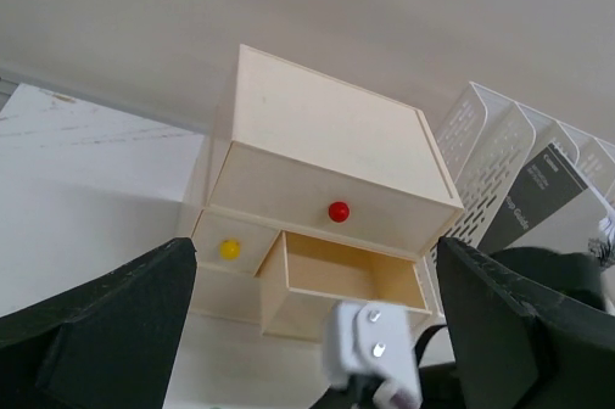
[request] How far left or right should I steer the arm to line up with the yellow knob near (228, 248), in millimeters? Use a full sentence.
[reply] Lining my fingers up with the yellow knob near (228, 248) takes a sideways move of 90 millimeters left.
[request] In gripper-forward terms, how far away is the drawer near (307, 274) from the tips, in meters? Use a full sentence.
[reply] Projected onto the approach axis, the distance from the fingertips to the drawer near (307, 274) comes to 0.178 meters.
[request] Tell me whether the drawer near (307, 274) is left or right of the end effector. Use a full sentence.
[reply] Compared with the jaws, the drawer near (307, 274) is off to the left.
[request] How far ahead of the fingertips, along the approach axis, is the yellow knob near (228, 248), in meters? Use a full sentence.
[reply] The fingertips would draw level with the yellow knob near (228, 248) after a forward move of 0.162 meters.
